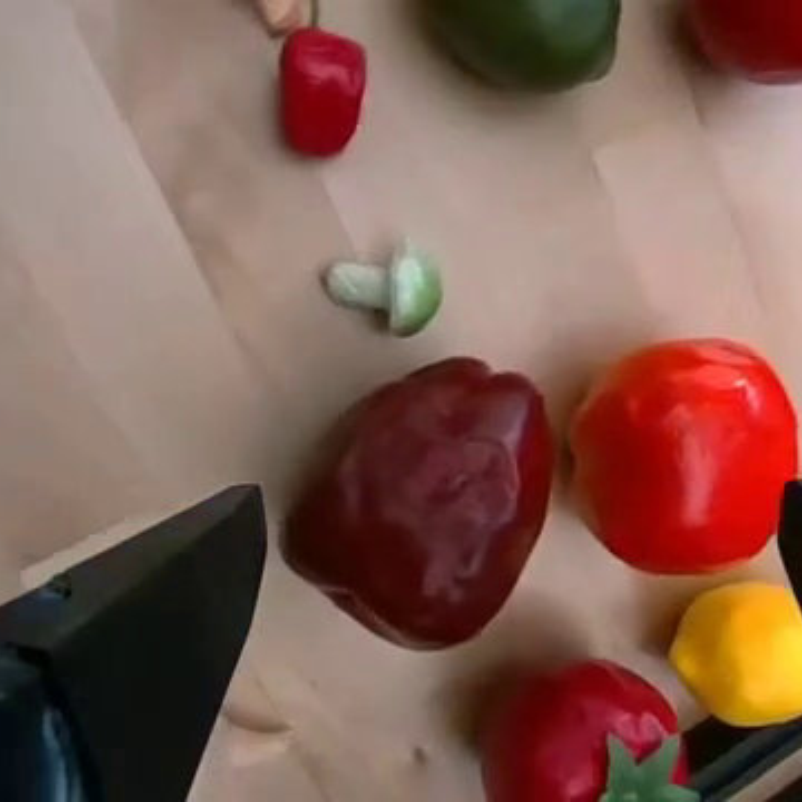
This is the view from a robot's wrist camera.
If I wanted my jaws lined up with the dark red pepper, how far would I slide sideways? Tell me briefly. 1.8 centimeters to the left.
Along the approach vector, what's the offset from the TCP to the dark red pepper? Answer in a sentence. It's 7.4 centimeters.
